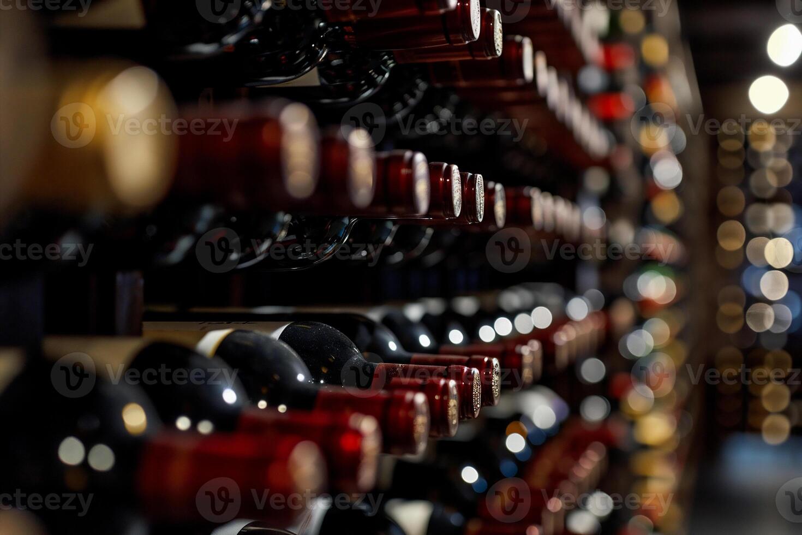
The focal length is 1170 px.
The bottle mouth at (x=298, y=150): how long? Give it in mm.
34 mm
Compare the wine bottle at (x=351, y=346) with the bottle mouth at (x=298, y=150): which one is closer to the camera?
The bottle mouth
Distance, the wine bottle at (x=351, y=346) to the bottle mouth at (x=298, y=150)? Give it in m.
0.252 m
